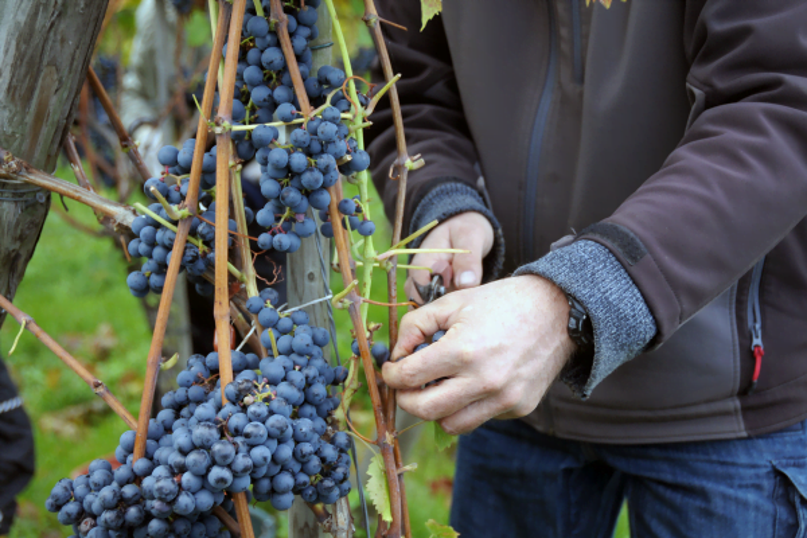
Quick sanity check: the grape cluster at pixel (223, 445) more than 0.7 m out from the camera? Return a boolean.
False

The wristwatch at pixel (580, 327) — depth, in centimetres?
61 cm.

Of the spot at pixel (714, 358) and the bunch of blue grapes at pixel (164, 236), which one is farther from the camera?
The spot at pixel (714, 358).

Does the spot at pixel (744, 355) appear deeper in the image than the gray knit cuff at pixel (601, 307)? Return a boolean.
True

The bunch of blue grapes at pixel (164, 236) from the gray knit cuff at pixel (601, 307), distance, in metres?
0.28 m.

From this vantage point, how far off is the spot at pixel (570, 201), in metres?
0.82 m.

